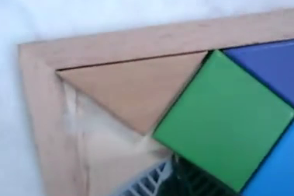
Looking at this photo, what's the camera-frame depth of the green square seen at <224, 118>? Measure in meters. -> around 0.117 meters
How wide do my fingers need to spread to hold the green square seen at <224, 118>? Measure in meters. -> around 0.035 meters
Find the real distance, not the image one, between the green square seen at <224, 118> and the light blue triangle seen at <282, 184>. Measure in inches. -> around 1.2 inches
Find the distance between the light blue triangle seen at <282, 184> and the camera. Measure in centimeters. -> around 12.1 centimeters
